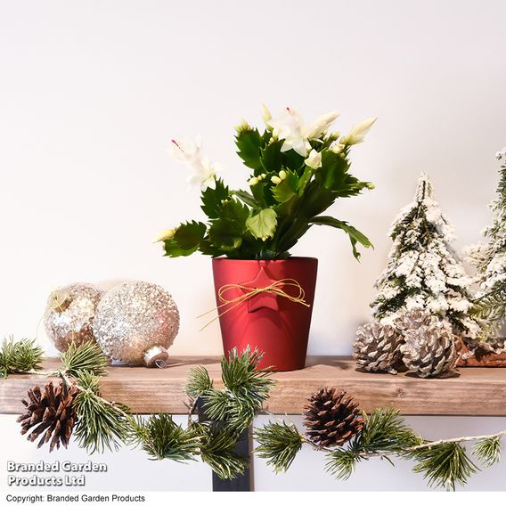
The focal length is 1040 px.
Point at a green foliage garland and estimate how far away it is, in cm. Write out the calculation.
Pixel: (237, 418)
Edge pixels: (2, 357), (497, 461)
Size in the image = √((497 − 2)² + (461 − 357)²) = 506 px
Actual size ≈ 56.6 cm
Distance from the camera = focal length × actual size ÷ size in the image = 1040 × 56.6 ÷ 506 = 116.3 cm
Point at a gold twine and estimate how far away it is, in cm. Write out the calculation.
Pixel: (253, 293)
Edge pixels: (197, 316), (301, 286)
Size in the image = √((301 − 197)² + (316 − 286)²) = 108 px
Actual size ≈ 13.1 cm
Distance from the camera = focal length × actual size ÷ size in the image = 1040 × 13.1 ÷ 108 = 126.1 cm
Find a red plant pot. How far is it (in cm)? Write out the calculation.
Pixel: (266, 307)
Edge pixels: (244, 260), (295, 369)
Size in the image = √((295 − 244)² + (369 − 260)²) = 120 px
Actual size ≈ 14.6 cm
Distance from the camera = focal length × actual size ÷ size in the image = 1040 × 14.6 ÷ 120 = 126.5 cm
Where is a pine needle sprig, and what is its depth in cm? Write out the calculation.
Pixel: (234, 390)
Edge pixels: (204, 411), (267, 369)
Size in the image = √((267 − 204)² + (411 − 369)²) = 76 px
Actual size ≈ 8.4 cm
Distance from the camera = focal length × actual size ÷ size in the image = 1040 × 8.4 ÷ 76 = 114.9 cm
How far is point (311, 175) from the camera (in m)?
1.227
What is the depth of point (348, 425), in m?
1.151
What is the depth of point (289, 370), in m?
1.283
